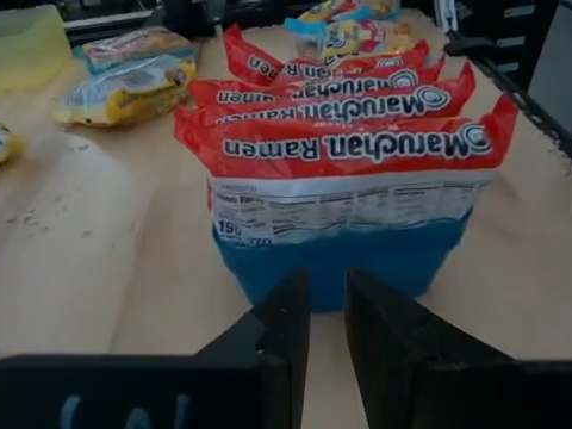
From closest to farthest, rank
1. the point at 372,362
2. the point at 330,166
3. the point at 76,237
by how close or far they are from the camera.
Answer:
1. the point at 372,362
2. the point at 330,166
3. the point at 76,237

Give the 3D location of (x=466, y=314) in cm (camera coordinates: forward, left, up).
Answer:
(22.0, -10.5, -5.8)

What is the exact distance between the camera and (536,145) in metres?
0.324

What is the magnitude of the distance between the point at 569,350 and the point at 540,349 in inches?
0.56

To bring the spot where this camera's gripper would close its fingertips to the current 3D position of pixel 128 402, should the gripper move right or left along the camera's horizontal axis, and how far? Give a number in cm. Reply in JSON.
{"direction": "left", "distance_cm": 2.7}

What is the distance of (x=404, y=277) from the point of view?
0.633ft

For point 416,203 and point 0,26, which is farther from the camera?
point 0,26

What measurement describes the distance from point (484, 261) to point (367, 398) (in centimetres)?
19.7

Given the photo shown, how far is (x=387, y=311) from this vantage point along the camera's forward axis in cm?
7.5

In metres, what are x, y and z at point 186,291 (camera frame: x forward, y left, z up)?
(0.254, 0.065, -0.050)

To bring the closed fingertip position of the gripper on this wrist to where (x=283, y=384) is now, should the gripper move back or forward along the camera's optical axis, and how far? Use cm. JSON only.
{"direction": "back", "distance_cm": 6.2}

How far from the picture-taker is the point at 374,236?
170mm

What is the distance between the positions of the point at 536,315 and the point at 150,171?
320 mm

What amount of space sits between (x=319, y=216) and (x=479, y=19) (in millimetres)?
638

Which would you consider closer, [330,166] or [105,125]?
[330,166]

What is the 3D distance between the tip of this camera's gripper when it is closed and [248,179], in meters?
0.059

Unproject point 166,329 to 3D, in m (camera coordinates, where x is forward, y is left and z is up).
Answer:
(0.235, 0.073, -0.070)

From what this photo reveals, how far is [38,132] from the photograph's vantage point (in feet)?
1.440

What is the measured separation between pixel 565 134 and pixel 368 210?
0.277 metres

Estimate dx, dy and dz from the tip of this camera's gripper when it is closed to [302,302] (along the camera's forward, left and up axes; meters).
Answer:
(-0.028, 0.010, 0.002)

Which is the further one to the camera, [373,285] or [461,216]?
[461,216]

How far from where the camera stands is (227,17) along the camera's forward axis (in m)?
0.608

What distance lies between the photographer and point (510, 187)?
0.291m

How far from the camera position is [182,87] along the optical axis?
0.440 m

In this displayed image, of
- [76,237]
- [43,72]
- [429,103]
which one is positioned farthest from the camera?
[43,72]

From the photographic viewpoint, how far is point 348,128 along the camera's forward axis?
0.491 feet

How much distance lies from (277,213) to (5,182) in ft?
1.120
